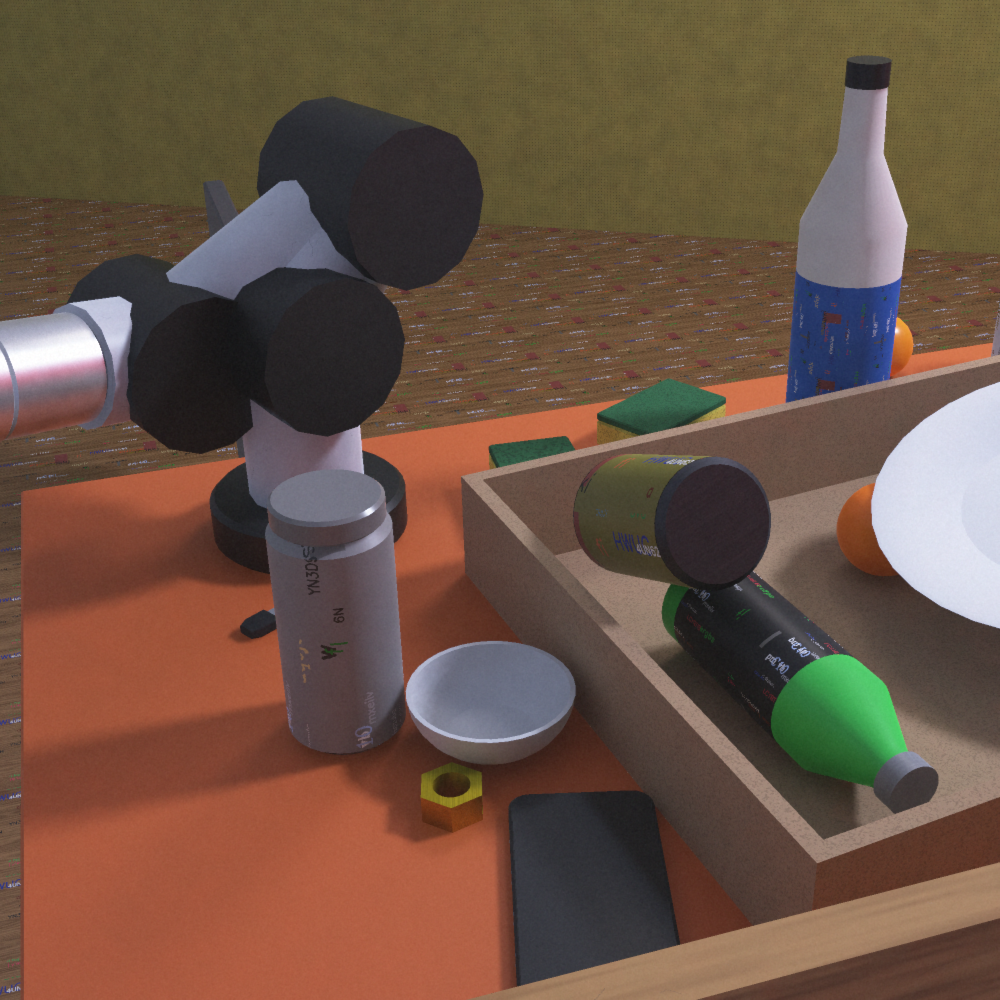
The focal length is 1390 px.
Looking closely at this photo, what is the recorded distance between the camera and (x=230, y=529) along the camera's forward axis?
0.955m

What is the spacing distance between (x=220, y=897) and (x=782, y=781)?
0.301 metres

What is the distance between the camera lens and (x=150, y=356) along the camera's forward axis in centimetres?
87.5

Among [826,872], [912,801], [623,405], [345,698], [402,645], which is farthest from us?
[623,405]

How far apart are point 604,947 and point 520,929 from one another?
0.041 meters

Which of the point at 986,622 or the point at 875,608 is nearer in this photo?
the point at 986,622

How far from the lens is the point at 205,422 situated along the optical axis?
91.7cm

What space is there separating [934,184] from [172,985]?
3.513m

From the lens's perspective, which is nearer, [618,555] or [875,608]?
[618,555]

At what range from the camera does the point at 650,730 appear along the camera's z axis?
0.725m

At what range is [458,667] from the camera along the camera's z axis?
818 millimetres

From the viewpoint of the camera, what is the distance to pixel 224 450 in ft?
9.279

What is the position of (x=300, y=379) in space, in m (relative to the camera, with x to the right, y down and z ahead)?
(-0.128, -0.077, 0.889)

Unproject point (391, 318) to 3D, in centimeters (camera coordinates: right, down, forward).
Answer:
(-7.2, -12.0, 91.6)

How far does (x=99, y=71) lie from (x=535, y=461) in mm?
3738

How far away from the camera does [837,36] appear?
3611mm

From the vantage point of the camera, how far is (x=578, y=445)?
1122 millimetres
